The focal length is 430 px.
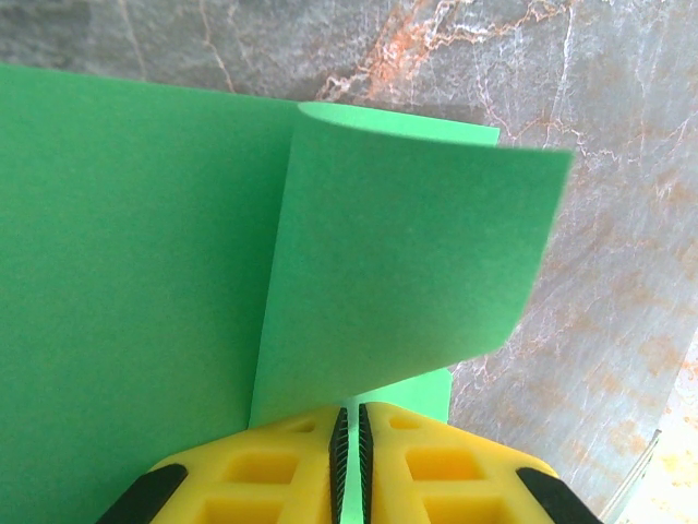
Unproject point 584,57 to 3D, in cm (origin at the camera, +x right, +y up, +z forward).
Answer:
(6.6, 5.6, 11.6)

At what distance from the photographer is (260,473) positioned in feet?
0.233

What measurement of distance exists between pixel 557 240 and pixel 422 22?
3.78 inches

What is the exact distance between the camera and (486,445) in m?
0.069

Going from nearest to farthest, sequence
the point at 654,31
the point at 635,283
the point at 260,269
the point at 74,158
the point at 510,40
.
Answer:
the point at 74,158
the point at 260,269
the point at 510,40
the point at 654,31
the point at 635,283

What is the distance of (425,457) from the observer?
0.070 meters

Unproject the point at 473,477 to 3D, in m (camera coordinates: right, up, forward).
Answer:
(0.020, -0.034, 0.067)

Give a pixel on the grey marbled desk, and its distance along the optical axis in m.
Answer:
(621, 251), 0.195 m

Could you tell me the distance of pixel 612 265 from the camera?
0.635 feet

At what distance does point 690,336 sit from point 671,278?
0.815 feet

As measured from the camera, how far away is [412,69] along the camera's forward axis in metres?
0.076

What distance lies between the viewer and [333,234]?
2.78 inches

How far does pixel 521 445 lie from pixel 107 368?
184 millimetres

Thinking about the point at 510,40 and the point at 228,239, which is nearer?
the point at 228,239

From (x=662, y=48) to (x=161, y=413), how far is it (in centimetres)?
19.2

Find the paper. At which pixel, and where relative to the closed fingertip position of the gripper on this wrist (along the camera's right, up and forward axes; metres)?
[131,285], offset (-0.028, 0.032, -0.040)

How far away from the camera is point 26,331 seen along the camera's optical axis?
0.049 metres

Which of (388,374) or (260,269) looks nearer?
(260,269)

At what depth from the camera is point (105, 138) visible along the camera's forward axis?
0.047m
